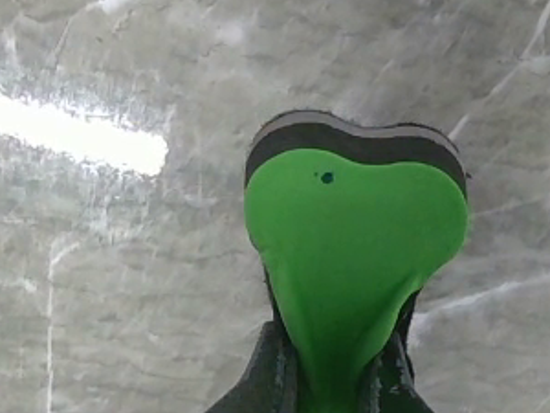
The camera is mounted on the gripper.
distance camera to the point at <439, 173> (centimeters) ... 11.1
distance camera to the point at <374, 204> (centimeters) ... 11.4
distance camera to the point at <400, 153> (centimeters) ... 11.4
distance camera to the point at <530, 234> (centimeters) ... 22.3
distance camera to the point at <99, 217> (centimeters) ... 21.9
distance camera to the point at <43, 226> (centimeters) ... 22.0
